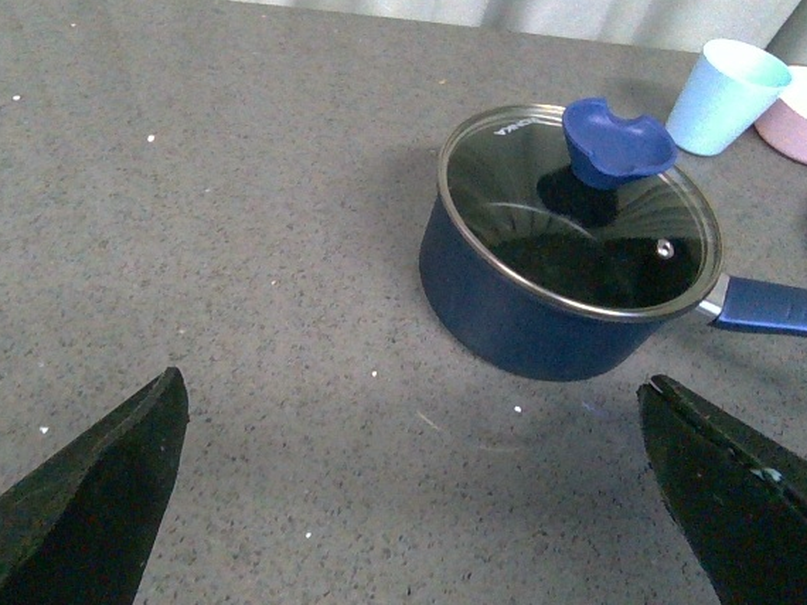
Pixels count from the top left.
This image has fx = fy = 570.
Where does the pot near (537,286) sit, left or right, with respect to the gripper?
Right.
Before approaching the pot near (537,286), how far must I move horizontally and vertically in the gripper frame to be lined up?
Right: 8.2 cm, then down: 7.7 cm.
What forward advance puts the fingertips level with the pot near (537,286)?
16.2 cm.
